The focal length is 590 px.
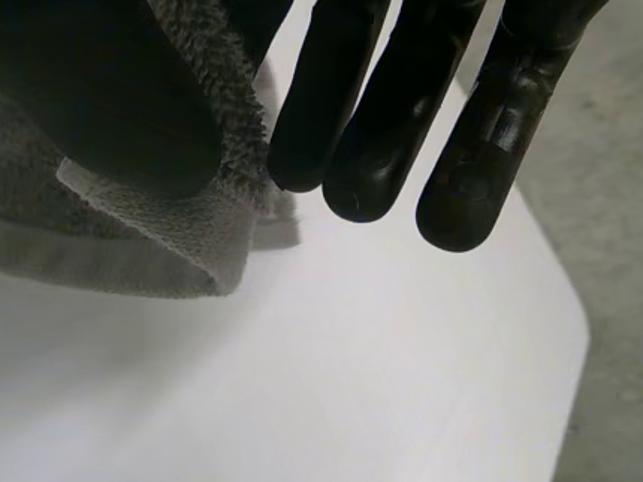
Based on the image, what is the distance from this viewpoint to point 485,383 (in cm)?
48.9

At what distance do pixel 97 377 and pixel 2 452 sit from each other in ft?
0.155

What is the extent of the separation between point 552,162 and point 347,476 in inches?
18.88

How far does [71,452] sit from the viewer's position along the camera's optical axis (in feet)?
0.774

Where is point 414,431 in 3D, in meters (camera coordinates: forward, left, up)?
(0.400, -0.062, -0.127)

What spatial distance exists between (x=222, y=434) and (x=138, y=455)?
4.6 cm

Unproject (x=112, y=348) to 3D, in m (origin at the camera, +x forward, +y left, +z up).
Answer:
(0.261, 0.095, -0.049)

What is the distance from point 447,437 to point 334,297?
0.452 feet

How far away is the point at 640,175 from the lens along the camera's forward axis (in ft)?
2.128

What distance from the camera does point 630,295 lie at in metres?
0.705

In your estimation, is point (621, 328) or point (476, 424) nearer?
point (476, 424)

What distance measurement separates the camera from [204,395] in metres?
0.288

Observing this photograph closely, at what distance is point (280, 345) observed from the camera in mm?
335

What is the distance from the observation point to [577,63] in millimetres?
635

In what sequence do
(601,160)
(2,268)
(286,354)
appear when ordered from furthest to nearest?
(601,160), (286,354), (2,268)

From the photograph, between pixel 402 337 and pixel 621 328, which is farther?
pixel 621 328

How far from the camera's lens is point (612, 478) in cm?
81.5
